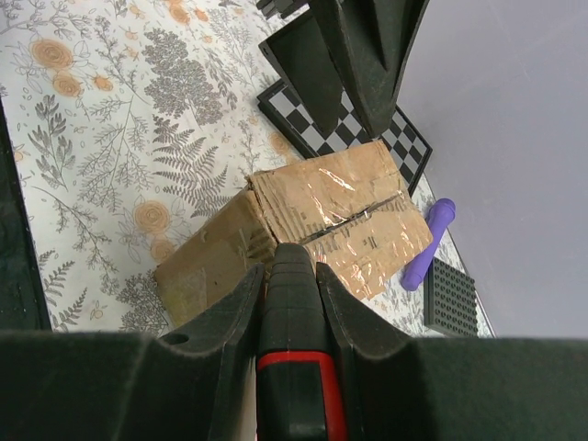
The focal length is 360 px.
**Question:** Which is farther away in this picture, the point at (559, 151) or the point at (25, 225)? Answer in a sentence.
**Answer:** That's the point at (559, 151).

**Question:** How far away does the point at (240, 94) sit from the point where this was shot? Tell me briefly.
**Answer:** Somewhere near 547 millimetres.

**Question:** Report the depth value at the point at (53, 35). Tell me briefly.
**Answer:** Around 411 millimetres.

**Question:** how far apart the point at (240, 94) and the point at (25, 225)
Tell me briefly.
**Answer:** Looks like 336 millimetres.

**Question:** Give me the depth of the point at (26, 265). Tell me briefly.
**Answer:** Depth: 327 millimetres.

**Question:** Camera distance of the point at (516, 247)? Tell me briefly.
**Answer:** Maybe 696 millimetres.

**Question:** Need depth of the point at (410, 117) from the camera. Answer in a sentence.
**Answer:** I'd say 817 millimetres.

**Question:** What's the spatial distance between the point at (559, 151) and the point at (410, 117)? Tell me briefly.
**Answer:** Close to 303 millimetres.

